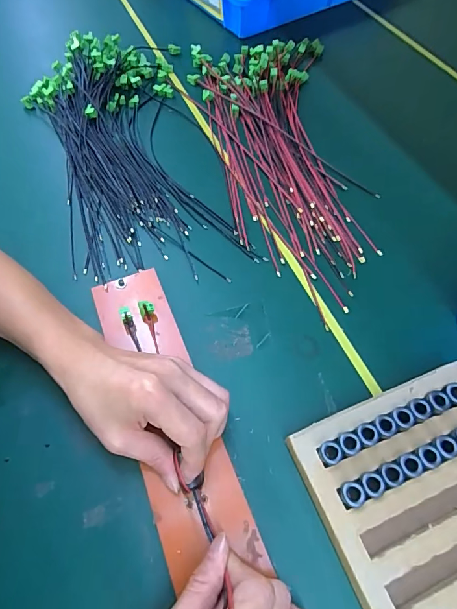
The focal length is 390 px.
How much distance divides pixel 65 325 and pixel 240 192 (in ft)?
0.911

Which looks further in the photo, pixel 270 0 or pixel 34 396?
pixel 270 0

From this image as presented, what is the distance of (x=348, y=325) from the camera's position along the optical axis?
42.7cm

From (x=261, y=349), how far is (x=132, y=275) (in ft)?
0.529

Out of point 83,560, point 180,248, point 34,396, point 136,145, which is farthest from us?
point 136,145

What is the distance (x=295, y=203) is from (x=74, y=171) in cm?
29.3

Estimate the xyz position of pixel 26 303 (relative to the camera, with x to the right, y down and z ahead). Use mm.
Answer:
(-181, -2, 344)

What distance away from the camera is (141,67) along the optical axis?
0.599 m

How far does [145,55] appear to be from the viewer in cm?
62.5

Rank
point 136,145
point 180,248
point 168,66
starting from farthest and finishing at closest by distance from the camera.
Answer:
point 168,66 > point 136,145 > point 180,248

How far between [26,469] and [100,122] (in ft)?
1.474

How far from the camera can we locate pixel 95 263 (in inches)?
17.35

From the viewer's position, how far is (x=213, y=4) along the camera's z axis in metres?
0.679

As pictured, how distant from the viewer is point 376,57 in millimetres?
701

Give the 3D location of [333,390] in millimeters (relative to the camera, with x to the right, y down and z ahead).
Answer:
(99, 79, 389)

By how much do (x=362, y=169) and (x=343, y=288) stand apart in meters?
0.204

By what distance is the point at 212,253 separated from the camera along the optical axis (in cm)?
45.9

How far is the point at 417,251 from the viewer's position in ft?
1.544

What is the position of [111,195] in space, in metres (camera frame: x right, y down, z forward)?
(-0.151, -0.142, 0.486)

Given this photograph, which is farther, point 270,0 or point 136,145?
point 270,0

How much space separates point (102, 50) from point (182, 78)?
134mm

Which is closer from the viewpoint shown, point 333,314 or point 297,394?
point 297,394

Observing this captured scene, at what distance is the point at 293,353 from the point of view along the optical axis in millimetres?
404
